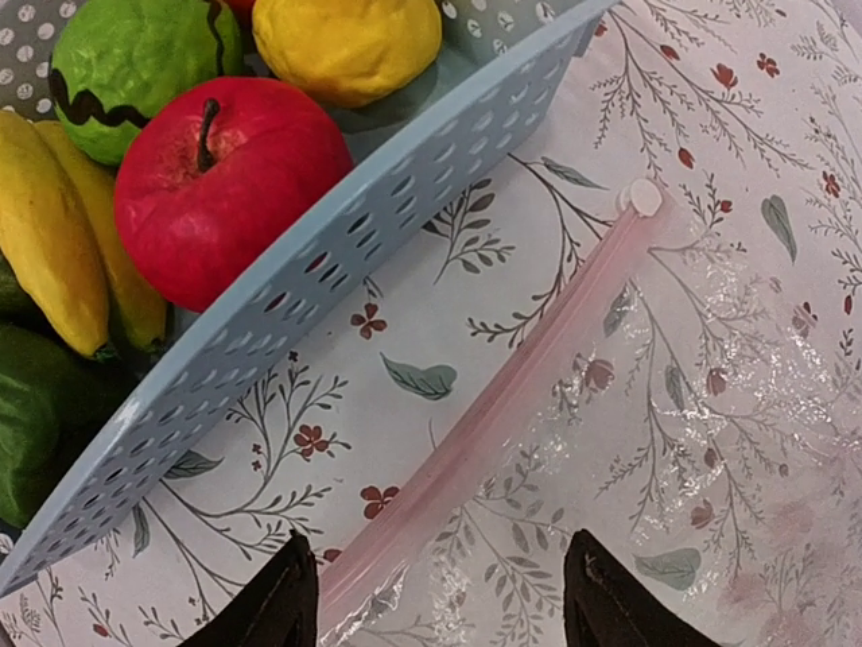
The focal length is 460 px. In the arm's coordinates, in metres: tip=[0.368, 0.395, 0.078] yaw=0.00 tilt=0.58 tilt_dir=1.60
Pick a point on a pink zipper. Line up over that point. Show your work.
Pink zipper: at (494, 421)
Where the gripper would land: (442, 489)
Error right in the image ≈ 0.020 m
Error up in the image ≈ 0.025 m
Image right, in the arm's axes = (cos(yaw), sin(yaw)) = (cos(0.00), sin(0.00)) = (1.000, 0.000)
Image up, in the arm's axes = (-sin(yaw), cos(yaw)) = (0.000, 1.000)
Move = error right · image right + error up · image up = 0.020 · (1.000, 0.000) + 0.025 · (0.000, 1.000) = (0.020, 0.025) m
Target = tip + move = (0.368, 0.395) + (0.020, 0.025) = (0.388, 0.420) m
Length of the move = √(0.020² + 0.025²) = 0.032 m
Lined up before the move (within 0.02 m)? 0.032 ≥ 0.02, so no
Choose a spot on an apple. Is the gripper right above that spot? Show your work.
Apple: at (240, 154)
Where the gripper would land: (442, 489)
Error right in the image ≈ -0.049 m
Error up in the image ≈ 0.099 m
Image right, in the arm's axes = (cos(yaw), sin(yaw)) = (cos(0.00), sin(0.00)) = (1.000, 0.000)
Image up, in the arm's axes = (-sin(yaw), cos(yaw)) = (0.000, 1.000)
Move = error right · image right + error up · image up = -0.049 · (1.000, 0.000) + 0.099 · (0.000, 1.000) = (-0.049, 0.099) m
Target = tip + move = (0.368, 0.395) + (-0.049, 0.099) = (0.319, 0.494) m
Length of the move = √((-0.049)² + 0.099²) = 0.110 m
Lined up (within 0.02 m)? 0.110 ≥ 0.02, so no
